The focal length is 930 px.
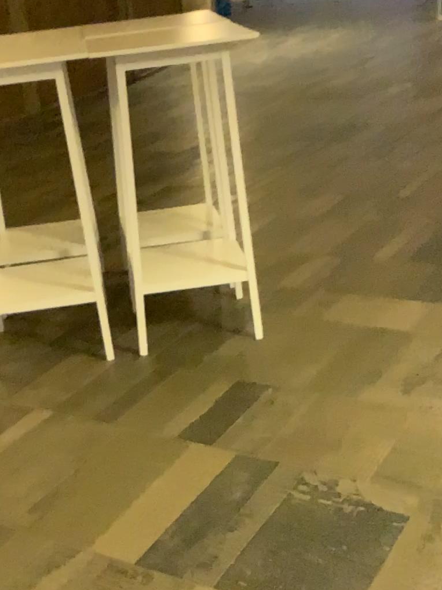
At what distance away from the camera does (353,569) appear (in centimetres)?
233

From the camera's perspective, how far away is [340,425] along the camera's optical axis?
2997 mm

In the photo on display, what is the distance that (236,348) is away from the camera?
3602 mm

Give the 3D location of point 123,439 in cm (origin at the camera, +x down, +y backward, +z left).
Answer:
(47, -302, 32)

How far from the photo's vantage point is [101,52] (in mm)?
3311

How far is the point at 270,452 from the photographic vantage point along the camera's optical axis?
9.45 feet

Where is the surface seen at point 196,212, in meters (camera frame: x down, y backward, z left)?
(-0.38, -4.33, 0.11)

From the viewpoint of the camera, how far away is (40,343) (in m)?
3.82

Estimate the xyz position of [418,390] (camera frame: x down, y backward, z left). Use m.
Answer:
(0.32, -3.17, -0.66)

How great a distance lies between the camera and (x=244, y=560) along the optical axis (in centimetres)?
239

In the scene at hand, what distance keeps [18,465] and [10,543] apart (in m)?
0.42

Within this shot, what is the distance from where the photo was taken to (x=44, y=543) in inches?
99.2

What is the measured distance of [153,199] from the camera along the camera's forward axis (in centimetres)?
468
